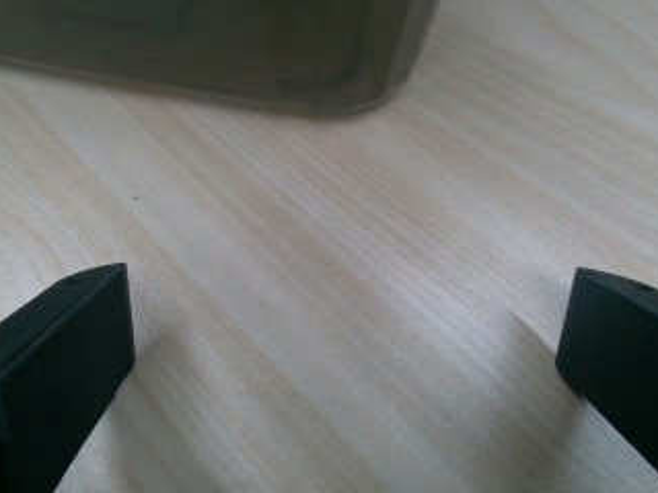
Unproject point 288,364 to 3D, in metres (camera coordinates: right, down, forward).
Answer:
(-0.009, 0.026, 0.096)

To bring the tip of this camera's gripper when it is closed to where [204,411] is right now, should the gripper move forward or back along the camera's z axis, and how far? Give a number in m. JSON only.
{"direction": "back", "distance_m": 0.022}

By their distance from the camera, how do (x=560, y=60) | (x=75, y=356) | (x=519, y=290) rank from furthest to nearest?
(x=560, y=60), (x=519, y=290), (x=75, y=356)

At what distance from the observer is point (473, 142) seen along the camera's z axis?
0.419 feet

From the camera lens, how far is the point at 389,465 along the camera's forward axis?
89mm

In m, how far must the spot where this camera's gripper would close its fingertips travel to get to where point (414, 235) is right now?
0.023

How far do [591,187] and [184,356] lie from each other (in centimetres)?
11.2

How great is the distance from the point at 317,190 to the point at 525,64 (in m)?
0.081

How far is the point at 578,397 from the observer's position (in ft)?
0.319

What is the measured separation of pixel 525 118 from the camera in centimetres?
13.3

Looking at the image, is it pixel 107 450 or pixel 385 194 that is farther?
pixel 385 194

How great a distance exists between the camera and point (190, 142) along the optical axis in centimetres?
12.2

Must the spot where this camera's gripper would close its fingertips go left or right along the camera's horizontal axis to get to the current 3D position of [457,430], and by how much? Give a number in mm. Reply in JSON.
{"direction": "right", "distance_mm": 25}

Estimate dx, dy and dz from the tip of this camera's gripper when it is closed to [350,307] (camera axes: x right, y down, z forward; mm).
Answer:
(4, 5, -9)

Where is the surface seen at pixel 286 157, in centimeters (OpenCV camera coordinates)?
(-1.2, -2.4, 12.1)

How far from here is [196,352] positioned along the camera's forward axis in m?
0.096

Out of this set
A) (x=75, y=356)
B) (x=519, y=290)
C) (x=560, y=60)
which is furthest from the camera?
(x=560, y=60)

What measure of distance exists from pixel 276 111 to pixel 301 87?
1.2 cm

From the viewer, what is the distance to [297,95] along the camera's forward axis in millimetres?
131

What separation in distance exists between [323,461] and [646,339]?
5.9cm

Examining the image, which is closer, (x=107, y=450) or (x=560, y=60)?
(x=107, y=450)

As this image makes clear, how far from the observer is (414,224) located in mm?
114

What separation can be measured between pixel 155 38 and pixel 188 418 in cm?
11.3

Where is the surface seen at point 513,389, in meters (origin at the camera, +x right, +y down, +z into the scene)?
(0.039, 0.030, 0.097)

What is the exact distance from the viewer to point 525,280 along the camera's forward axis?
0.358ft

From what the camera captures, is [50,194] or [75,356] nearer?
[75,356]

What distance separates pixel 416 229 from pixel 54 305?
8.1 centimetres
